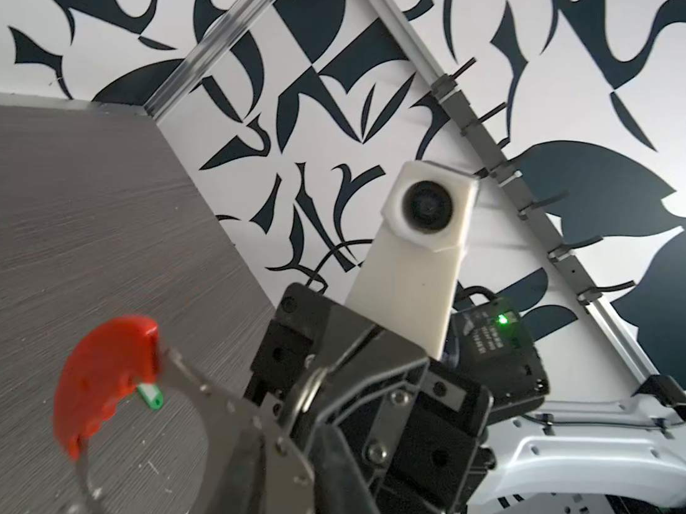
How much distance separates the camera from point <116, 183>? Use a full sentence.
The distance from the camera to point <116, 183> is 579 mm.
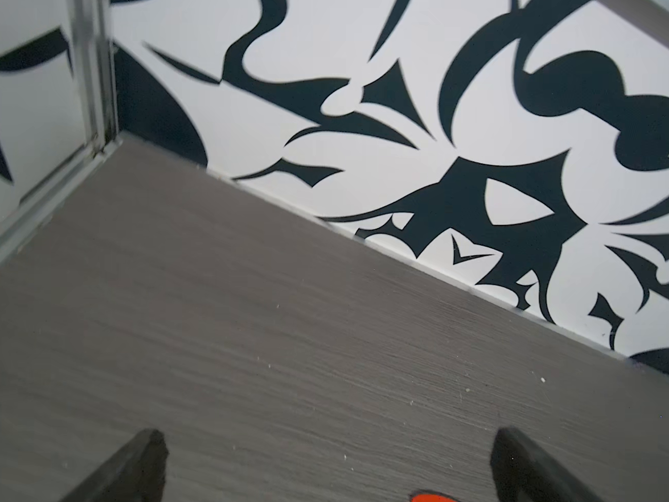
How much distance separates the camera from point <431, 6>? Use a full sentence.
The distance from the camera to point <431, 6> is 366 mm.
